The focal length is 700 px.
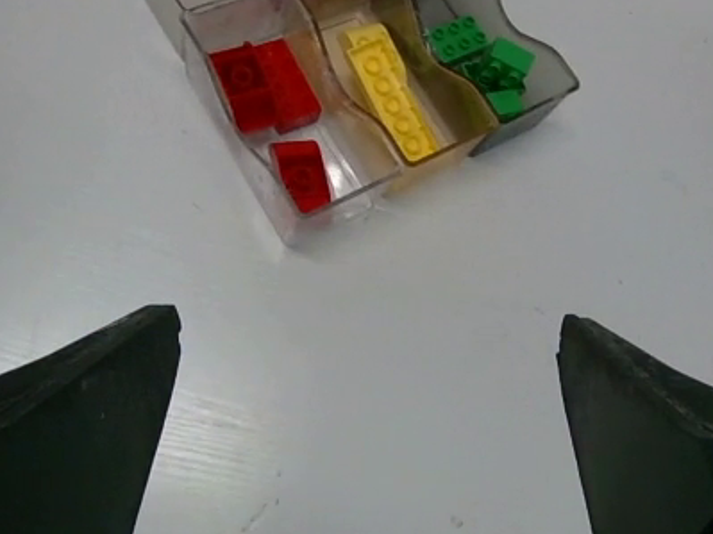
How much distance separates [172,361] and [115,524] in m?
0.038

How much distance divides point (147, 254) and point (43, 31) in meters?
0.178

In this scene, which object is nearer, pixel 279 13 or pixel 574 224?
pixel 279 13

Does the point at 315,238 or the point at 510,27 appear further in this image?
the point at 510,27

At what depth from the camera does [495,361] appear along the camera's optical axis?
0.489 meters

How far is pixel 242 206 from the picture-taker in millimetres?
483

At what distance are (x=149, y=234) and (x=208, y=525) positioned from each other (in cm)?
18.5

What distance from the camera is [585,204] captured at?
548 mm

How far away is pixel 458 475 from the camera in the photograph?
0.459 metres

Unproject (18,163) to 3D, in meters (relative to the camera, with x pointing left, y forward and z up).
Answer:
(0.216, 0.458, 0.067)

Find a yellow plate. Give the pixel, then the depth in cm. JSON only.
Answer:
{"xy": [394, 90], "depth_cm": 50.9}

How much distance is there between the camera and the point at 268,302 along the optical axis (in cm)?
46.7

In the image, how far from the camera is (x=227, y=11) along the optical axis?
463mm

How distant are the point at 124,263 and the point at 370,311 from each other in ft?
0.535

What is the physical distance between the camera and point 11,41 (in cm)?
48.2

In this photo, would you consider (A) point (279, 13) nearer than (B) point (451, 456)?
No

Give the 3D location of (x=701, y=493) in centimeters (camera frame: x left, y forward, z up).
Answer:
(-3.9, 7.8, -2.6)

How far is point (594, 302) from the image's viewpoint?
20.60 inches
